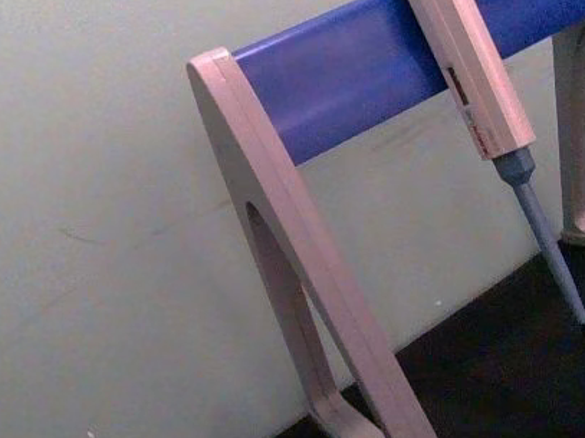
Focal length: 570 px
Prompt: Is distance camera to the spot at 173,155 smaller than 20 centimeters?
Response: no

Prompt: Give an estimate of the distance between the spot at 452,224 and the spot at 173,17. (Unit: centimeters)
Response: roughly 26.5 centimeters

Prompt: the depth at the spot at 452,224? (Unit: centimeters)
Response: roughly 45.7 centimeters

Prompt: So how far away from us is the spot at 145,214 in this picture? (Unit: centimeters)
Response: roughly 37.4 centimeters

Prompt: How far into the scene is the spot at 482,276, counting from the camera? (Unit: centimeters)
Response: roughly 47.4 centimeters

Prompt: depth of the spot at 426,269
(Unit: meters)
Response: roughly 0.456 meters

